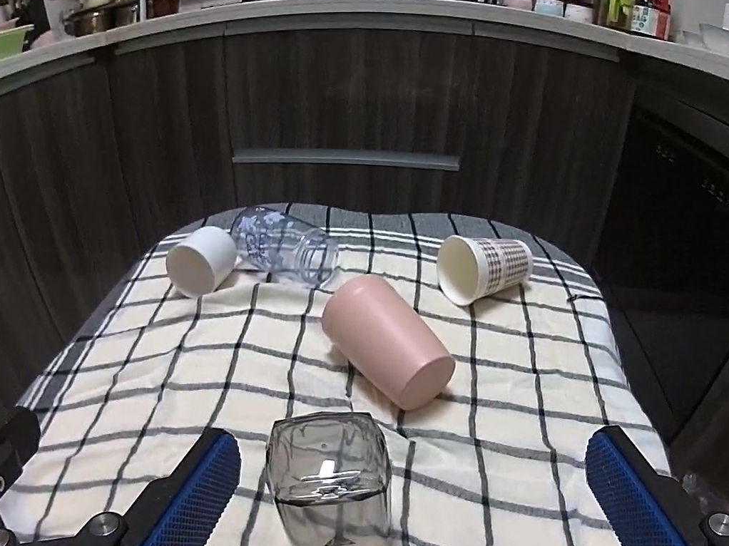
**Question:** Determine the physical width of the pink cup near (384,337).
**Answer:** Close to 66 mm.

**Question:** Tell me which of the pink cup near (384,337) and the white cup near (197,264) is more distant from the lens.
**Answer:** the white cup

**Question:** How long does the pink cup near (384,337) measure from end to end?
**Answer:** I'd say 120 mm.

